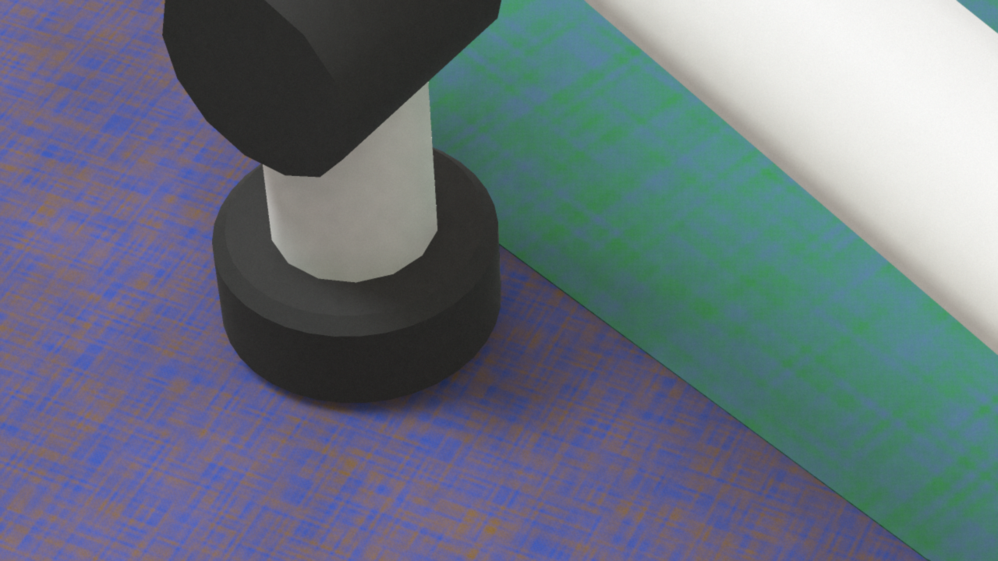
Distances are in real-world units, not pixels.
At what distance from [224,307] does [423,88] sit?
0.09 metres

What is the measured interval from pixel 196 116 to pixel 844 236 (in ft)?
0.67

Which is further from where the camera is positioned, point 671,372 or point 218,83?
point 671,372

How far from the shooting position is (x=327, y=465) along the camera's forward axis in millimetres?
798

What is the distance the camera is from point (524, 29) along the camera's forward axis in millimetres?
920

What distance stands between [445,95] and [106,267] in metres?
0.12

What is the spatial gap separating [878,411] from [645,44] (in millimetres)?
255

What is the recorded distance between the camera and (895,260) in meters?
0.55

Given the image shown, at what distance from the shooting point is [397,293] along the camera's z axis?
2.604 feet

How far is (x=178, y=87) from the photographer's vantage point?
0.91 m

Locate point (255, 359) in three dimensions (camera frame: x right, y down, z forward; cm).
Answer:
(-6.8, 2.2, 81.2)

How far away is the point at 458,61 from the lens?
91.1cm

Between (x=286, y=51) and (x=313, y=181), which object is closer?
(x=286, y=51)

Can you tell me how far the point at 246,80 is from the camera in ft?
2.43

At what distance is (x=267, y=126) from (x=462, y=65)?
170 millimetres

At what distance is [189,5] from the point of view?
29.01 inches

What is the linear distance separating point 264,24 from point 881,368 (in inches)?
8.23

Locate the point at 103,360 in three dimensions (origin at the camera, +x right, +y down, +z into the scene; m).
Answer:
(-0.112, 0.023, 0.827)

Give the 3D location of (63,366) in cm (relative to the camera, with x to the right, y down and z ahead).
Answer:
(-12.3, 2.4, 82.6)

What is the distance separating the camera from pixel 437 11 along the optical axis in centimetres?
74.3
